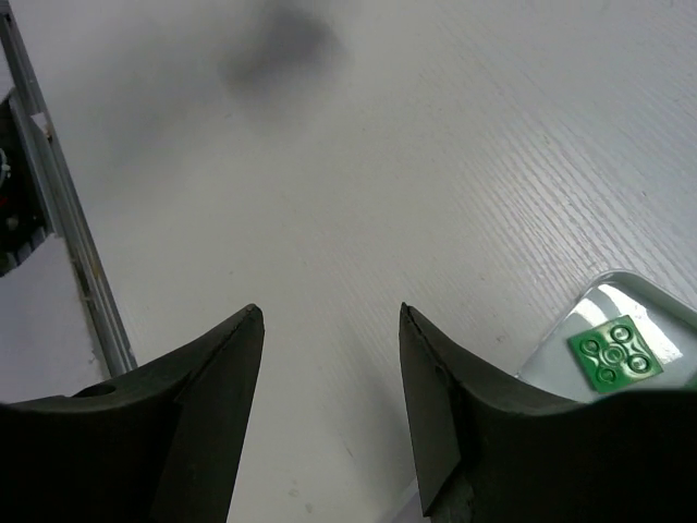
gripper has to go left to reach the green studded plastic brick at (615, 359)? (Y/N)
N

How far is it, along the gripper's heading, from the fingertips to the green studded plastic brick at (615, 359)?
2.0 cm

